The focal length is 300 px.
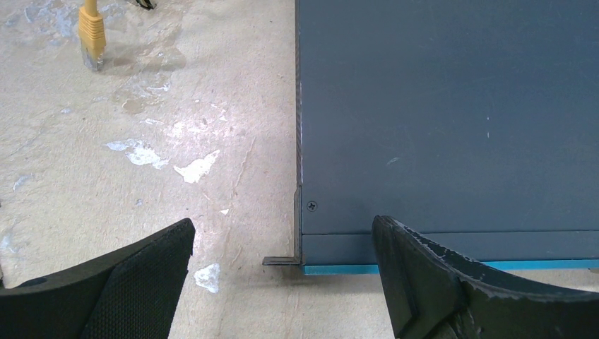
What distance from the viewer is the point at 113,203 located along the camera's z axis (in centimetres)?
19.2

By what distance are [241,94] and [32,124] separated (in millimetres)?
138

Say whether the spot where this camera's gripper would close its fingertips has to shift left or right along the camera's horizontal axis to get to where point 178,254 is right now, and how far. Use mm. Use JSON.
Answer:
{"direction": "left", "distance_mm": 43}

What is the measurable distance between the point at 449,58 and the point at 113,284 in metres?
0.203

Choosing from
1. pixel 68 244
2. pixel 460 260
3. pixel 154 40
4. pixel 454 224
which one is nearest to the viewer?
pixel 460 260

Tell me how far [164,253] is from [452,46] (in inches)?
7.74

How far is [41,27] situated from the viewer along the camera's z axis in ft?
0.701

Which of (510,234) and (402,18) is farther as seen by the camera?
(402,18)

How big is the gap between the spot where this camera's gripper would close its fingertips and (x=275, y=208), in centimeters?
5.3

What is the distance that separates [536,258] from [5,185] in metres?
0.318

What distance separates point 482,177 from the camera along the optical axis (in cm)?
17.1

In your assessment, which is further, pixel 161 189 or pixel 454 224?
pixel 161 189

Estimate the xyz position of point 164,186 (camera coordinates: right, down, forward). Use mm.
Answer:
(-91, 10, 197)

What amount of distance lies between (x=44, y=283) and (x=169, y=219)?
0.125 m

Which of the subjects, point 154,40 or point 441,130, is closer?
point 441,130

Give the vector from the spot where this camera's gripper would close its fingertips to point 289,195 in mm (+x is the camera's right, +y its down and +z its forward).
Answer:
(-2, -8, 55)

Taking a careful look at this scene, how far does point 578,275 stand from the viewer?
208 millimetres

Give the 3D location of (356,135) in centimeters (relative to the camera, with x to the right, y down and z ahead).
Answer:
(2.9, -2.1, 17.0)

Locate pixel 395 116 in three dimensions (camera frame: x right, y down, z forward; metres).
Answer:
(0.052, -0.032, 0.175)

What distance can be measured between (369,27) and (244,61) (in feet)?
0.301

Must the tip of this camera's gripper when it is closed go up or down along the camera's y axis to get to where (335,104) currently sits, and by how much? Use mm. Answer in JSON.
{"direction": "up", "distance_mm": 63}

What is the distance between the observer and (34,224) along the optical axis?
0.608 feet

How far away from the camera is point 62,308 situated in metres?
0.062

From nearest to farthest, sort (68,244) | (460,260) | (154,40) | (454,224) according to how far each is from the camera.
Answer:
1. (460,260)
2. (454,224)
3. (68,244)
4. (154,40)

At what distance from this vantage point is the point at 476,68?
0.187 m

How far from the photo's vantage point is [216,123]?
209 millimetres

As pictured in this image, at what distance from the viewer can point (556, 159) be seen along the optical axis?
0.178 m
